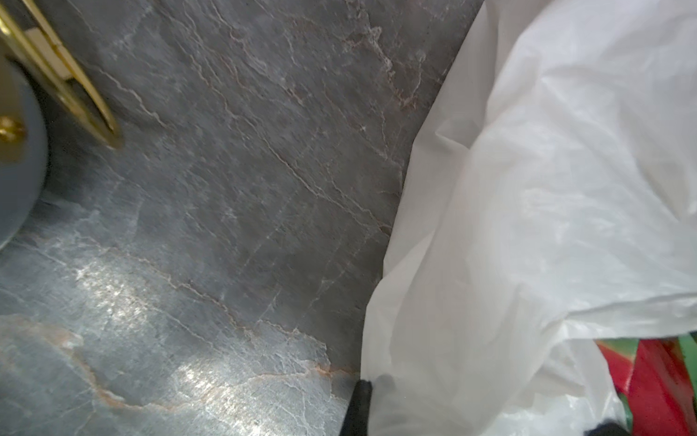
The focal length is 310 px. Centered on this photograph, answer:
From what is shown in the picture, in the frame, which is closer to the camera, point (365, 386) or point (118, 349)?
point (365, 386)

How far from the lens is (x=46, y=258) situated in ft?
0.38

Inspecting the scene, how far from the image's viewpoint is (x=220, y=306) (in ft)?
0.44

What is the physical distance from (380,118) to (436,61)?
4.2 centimetres

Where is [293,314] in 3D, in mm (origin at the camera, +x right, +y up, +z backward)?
(-24, -41, -143)

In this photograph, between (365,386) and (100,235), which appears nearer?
(365,386)

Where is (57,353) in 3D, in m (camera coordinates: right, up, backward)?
(-0.102, -0.045, -0.118)

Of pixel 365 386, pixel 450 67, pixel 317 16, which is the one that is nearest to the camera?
pixel 365 386

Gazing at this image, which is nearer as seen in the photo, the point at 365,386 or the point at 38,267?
the point at 365,386

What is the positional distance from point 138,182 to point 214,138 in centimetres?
3.1

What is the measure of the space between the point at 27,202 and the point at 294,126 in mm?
88

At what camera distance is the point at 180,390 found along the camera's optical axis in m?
0.13

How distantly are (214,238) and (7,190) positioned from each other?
0.06 m

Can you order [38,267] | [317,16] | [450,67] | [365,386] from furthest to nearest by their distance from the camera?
[450,67]
[317,16]
[38,267]
[365,386]

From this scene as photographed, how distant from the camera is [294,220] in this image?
14.1cm

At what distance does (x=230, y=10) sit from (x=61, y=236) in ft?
0.32

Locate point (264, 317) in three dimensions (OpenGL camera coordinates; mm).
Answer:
(-36, -41, -139)

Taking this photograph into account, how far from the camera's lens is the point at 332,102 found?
143mm

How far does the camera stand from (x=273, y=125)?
0.14 meters

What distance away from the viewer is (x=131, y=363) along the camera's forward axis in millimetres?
125

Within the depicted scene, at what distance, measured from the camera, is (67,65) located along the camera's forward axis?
0.369 ft

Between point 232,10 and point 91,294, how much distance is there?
0.11 meters

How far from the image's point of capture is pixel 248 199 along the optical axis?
13.5 centimetres
